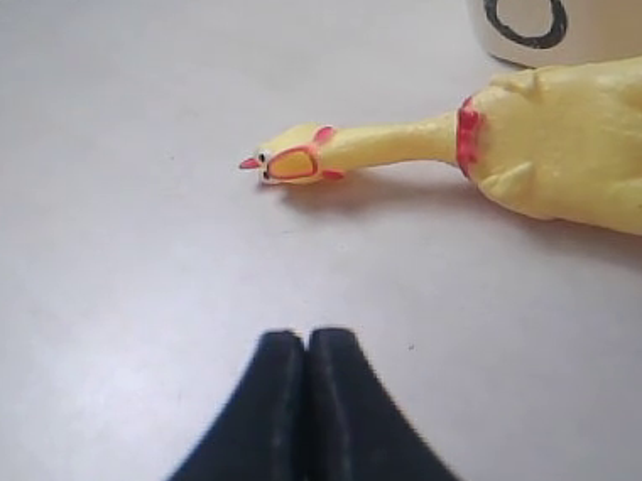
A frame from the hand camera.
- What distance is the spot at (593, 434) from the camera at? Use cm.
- 37.5 centimeters.
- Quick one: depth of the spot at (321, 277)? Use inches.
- 19.1 inches.
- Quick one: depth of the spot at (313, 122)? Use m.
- 0.601 meters.
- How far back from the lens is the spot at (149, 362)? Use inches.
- 18.6 inches.
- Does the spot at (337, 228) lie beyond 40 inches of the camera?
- No.
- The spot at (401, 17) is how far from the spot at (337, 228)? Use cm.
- 24.9 centimeters.
